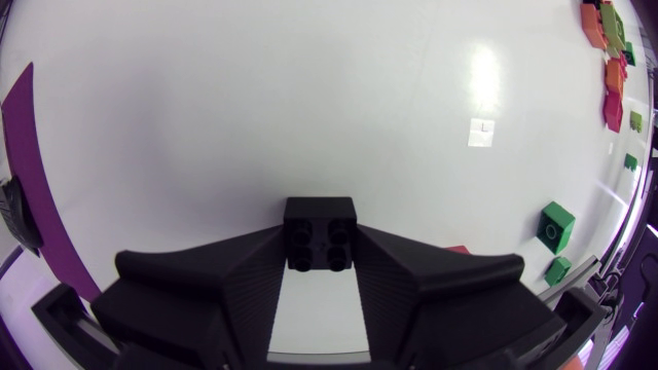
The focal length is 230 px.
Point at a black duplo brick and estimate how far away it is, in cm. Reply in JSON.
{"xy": [321, 218], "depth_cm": 9.7}
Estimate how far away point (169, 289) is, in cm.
3.6
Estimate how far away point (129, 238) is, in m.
0.127
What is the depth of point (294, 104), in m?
0.098
